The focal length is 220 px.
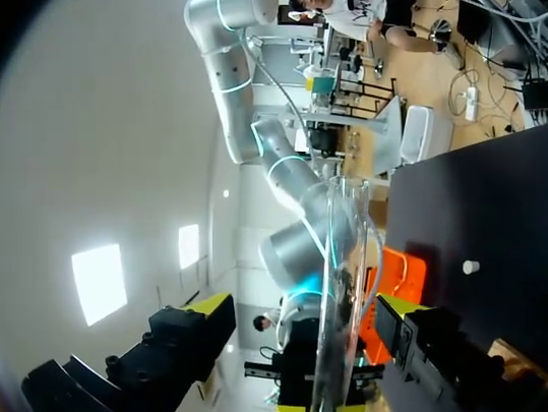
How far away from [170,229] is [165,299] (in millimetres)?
913

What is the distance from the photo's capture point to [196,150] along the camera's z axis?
324.1 centimetres

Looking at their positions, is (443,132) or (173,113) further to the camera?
(173,113)

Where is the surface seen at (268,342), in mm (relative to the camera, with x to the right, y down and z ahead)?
(-260, 3901, 5347)

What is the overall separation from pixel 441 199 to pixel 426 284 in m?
0.191

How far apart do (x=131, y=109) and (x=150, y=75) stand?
46.9cm

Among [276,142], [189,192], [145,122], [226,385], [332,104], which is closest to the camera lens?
[276,142]

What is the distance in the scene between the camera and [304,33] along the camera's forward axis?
4042 mm

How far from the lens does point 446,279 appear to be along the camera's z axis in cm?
29.9

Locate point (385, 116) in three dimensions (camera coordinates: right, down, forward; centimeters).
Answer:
(124.8, -105.8, 209.6)

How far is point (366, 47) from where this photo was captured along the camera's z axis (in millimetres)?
2867

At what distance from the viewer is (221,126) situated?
3867 millimetres

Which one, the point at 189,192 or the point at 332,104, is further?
the point at 189,192

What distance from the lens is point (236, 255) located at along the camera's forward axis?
541.4 cm

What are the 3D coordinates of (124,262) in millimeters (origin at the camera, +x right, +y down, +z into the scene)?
(-1474, 515, 1679)

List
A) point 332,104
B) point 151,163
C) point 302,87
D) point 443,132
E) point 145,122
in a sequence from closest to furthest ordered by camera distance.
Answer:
point 443,132 < point 145,122 < point 151,163 < point 332,104 < point 302,87

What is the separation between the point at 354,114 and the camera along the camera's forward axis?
3360mm

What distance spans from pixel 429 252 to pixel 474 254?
0.473 ft

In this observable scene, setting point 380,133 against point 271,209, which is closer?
point 380,133

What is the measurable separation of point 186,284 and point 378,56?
454.9 centimetres

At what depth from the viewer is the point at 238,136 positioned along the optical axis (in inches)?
20.37

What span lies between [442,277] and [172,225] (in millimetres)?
2903

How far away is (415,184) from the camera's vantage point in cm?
46.8
